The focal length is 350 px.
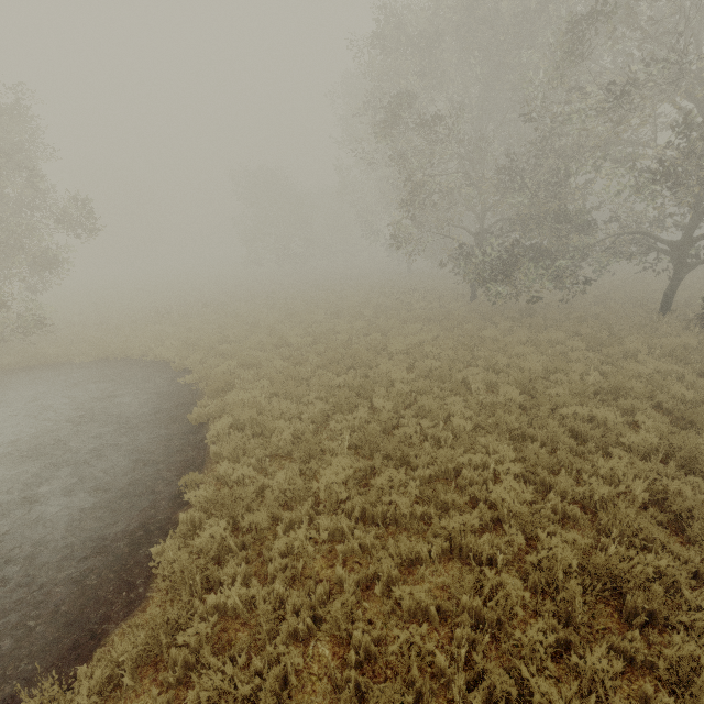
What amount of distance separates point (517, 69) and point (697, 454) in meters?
15.8

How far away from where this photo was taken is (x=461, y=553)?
4.98m

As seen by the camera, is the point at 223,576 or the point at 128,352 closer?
the point at 223,576

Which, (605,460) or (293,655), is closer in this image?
(293,655)

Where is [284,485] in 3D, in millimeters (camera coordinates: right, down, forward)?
(-1215, 2401, 6324)

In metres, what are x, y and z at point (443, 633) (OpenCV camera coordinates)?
(1.08, 3.29, 4.12)

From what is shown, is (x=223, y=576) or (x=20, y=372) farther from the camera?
(x=20, y=372)

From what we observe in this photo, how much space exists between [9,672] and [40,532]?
2528mm

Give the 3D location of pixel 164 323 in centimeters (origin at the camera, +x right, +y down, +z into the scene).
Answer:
(-1002, -150, 1881)

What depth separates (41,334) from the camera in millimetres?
17750

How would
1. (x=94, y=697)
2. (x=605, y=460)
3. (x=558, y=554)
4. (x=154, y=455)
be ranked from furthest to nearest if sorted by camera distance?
(x=154, y=455) > (x=605, y=460) > (x=558, y=554) > (x=94, y=697)

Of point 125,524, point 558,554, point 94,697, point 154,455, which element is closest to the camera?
point 94,697

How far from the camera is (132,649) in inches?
152

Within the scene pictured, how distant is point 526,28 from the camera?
13859mm

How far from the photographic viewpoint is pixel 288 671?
3.59 meters

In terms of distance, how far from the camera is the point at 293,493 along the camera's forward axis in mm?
6523

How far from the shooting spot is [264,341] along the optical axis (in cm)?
1445

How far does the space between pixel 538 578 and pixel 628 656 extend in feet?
3.29

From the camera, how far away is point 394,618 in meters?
4.17

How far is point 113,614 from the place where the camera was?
179 inches

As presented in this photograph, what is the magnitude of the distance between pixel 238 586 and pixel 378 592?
1780 millimetres

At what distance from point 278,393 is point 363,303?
1324 cm
